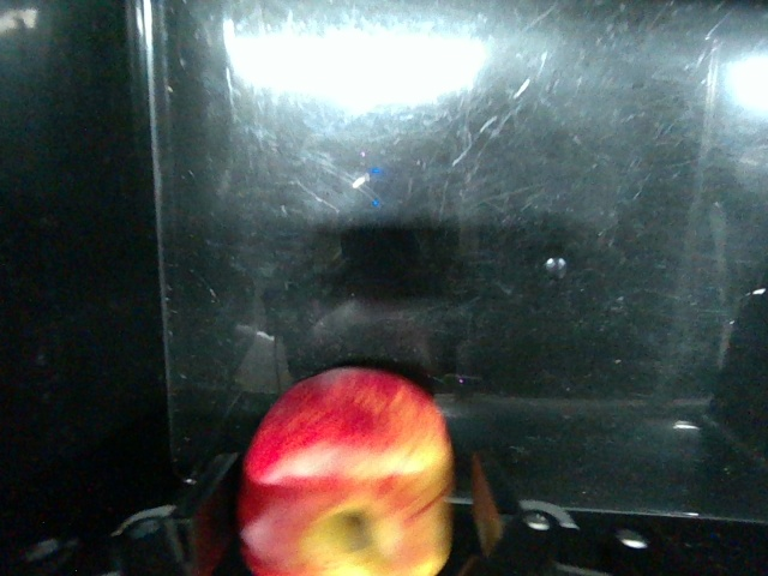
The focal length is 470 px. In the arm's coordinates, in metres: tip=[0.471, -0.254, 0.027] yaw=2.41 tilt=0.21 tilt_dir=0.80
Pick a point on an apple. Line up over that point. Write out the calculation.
Apple: pixel (345, 474)
Where the gripper would land: (358, 469)
Gap right in the image ≈ -0.001 m
Gap up in the image ≈ 0.018 m
Image right, in the arm's axes = (cos(yaw), sin(yaw)) = (cos(2.41), sin(2.41)) = (-0.744, 0.668)
Image up, in the arm's axes = (-sin(yaw), cos(yaw)) = (-0.668, -0.744)
Move = gap right × image right + gap up × image up = -0.001 × (-0.744, 0.668) + 0.018 × (-0.668, -0.744) = (-0.011, -0.014) m
Goal = tip + move = (0.471, -0.254) + (-0.011, -0.014) = (0.460, -0.268) m
Distance to move = √((-0.011)² + (-0.014)²) = 0.018 m
Lined up to begin with (within 0.02 m)? 0.018 < 0.02, so yes
